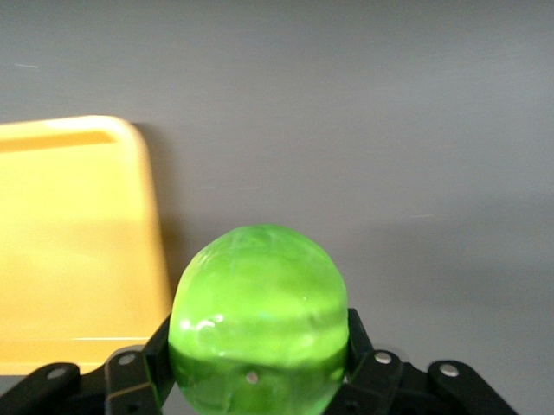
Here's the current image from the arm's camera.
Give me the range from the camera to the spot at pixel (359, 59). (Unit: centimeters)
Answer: 28.5
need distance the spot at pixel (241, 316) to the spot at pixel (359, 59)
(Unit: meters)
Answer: 0.256
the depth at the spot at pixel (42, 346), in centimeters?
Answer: 36.6
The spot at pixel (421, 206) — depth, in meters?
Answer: 0.302
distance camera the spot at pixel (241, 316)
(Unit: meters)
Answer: 0.103
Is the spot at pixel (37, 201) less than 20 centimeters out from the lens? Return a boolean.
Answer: False
